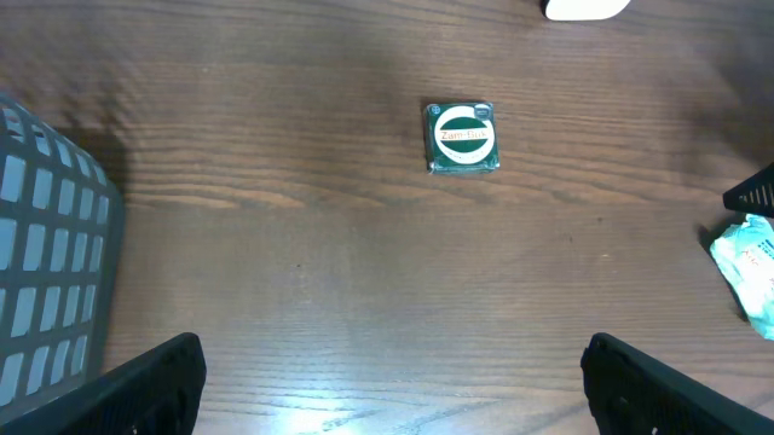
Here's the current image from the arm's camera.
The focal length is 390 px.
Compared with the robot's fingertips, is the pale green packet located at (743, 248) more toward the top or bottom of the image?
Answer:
top
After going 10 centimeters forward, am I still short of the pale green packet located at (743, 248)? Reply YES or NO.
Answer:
YES
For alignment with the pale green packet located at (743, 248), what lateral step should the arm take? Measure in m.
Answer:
0.332 right
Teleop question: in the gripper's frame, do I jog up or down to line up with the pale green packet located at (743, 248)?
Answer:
down
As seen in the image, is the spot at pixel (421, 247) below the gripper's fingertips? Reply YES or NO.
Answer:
NO
